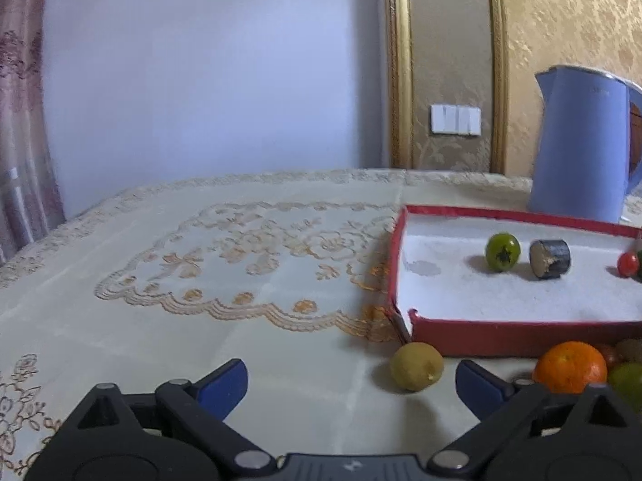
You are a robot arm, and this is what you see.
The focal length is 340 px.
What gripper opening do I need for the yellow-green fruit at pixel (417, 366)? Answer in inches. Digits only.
1.1

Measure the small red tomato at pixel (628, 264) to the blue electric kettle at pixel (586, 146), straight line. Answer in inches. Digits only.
7.0

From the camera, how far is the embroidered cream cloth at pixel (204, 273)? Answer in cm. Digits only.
30.5

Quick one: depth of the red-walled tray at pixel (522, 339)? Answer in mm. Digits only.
178

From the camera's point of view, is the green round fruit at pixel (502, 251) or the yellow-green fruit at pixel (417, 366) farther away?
green round fruit

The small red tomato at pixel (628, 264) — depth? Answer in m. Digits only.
0.259

